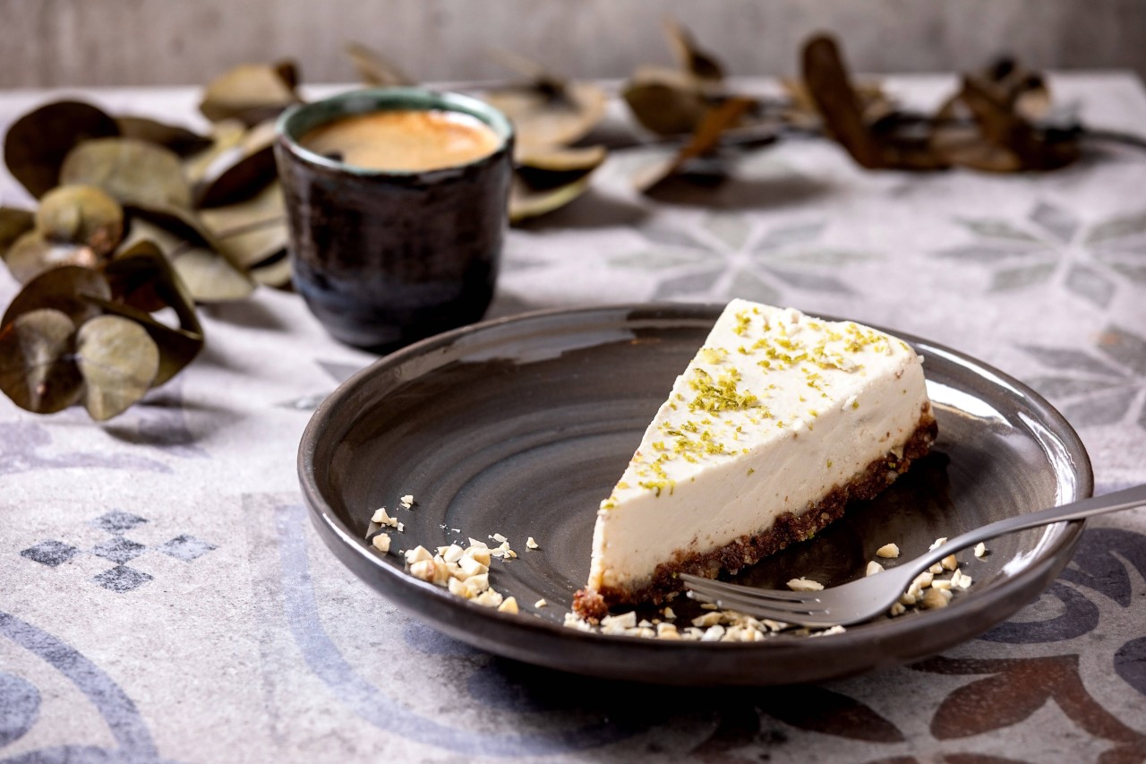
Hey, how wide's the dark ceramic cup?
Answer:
approx. 78 millimetres
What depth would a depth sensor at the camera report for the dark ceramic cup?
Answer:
approx. 604 millimetres
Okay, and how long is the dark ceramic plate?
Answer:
approx. 210 millimetres
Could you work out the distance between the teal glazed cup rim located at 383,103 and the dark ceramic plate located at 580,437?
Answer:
approx. 157 millimetres
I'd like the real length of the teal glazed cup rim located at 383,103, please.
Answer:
approx. 75 millimetres
